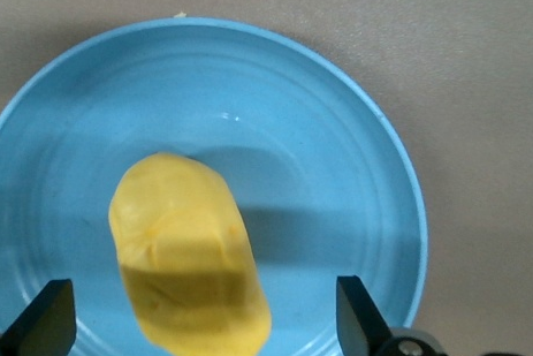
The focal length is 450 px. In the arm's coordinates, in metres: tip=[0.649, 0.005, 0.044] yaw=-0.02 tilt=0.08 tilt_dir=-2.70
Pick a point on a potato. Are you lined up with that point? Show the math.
Potato: at (190, 264)
Going straight down, the gripper lands at: (205, 287)
Offset right in the image ≈ -0.004 m
Offset up in the image ≈ 0.012 m
Image right, in the arm's axes = (cos(yaw), sin(yaw)) = (cos(-0.02), sin(-0.02)) = (1.000, -0.020)
Image up, in the arm's axes = (-sin(yaw), cos(yaw)) = (0.020, 1.000)
Move = offset right * image right + offset up * image up = -0.004 * (1.000, -0.020) + 0.012 * (0.020, 1.000) = (-0.004, 0.012) m
New position = tip + move = (0.649, 0.005) + (-0.004, 0.012) = (0.645, 0.017) m
Length of the move = sqrt((-0.004)^2 + 0.012^2) = 0.013 m
Lined up (within 0.02 m)? 0.013 < 0.02, so yes
